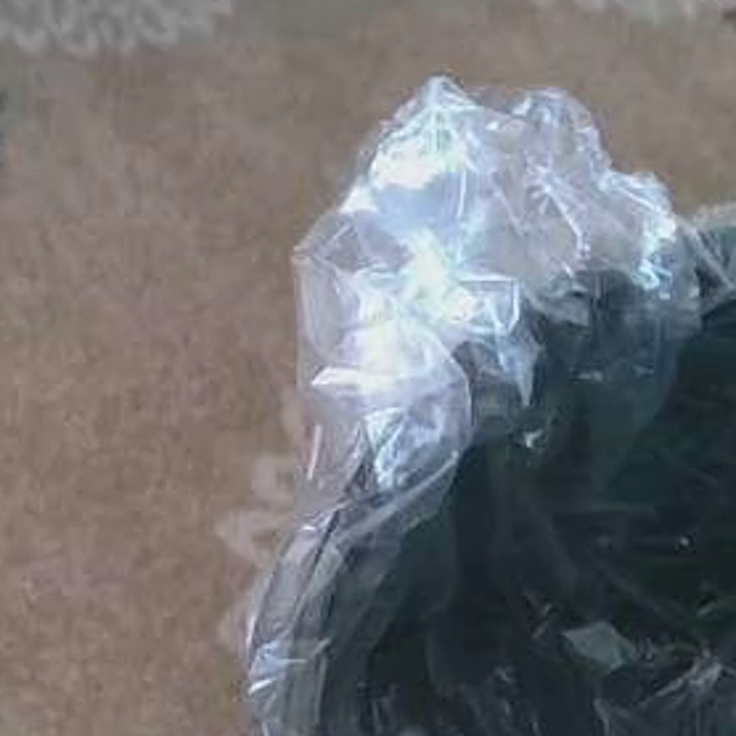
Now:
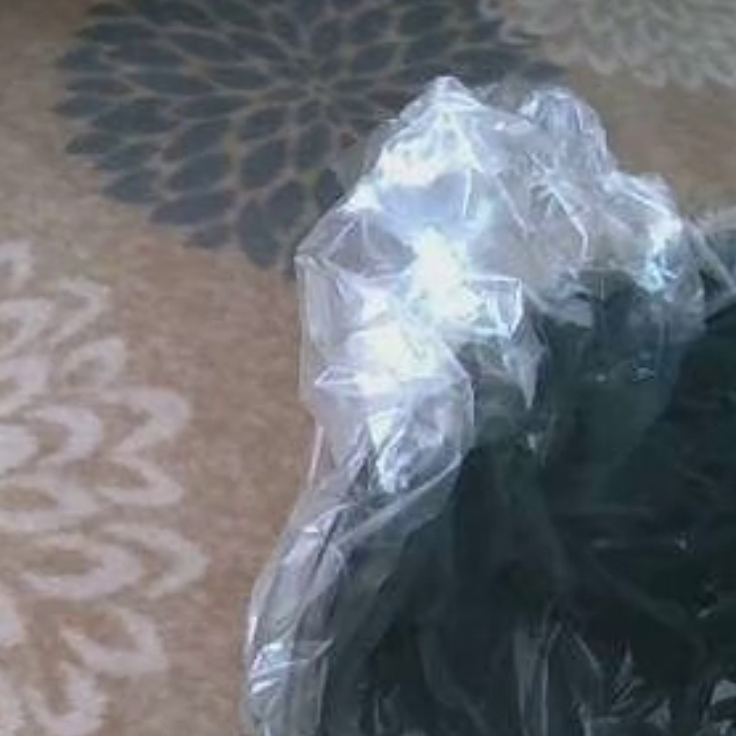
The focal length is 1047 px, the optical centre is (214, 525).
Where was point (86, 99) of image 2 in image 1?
out of view
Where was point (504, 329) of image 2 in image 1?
moved
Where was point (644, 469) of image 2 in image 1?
moved
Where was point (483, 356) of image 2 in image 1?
moved
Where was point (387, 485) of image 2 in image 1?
moved
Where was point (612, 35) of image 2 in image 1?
[39, 6]
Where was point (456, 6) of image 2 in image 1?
out of view
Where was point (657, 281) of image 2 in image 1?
moved
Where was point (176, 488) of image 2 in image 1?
out of view
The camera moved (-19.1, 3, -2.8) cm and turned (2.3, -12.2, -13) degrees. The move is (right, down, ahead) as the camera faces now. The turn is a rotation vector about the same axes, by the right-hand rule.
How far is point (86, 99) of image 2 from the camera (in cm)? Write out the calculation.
Match in image 1: out of view, so can't triangulate
Depth by eye ≈ 72.5 cm
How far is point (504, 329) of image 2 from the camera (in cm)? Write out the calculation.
Match in image 1: it moved, so can't triangulate
Depth by eye ≈ 17.7 cm
